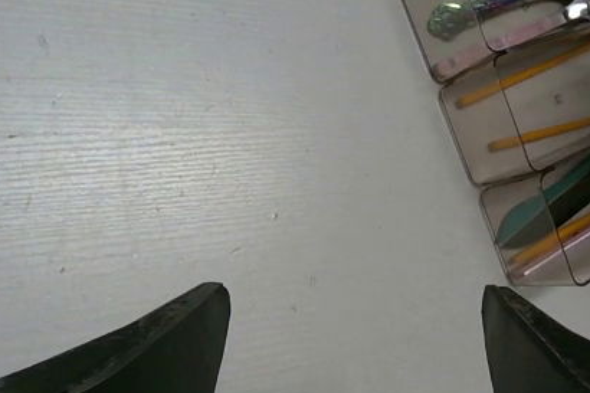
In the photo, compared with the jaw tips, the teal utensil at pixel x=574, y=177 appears higher.
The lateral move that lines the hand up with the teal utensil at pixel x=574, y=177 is 0.16 m right.
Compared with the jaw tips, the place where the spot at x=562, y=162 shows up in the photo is higher.
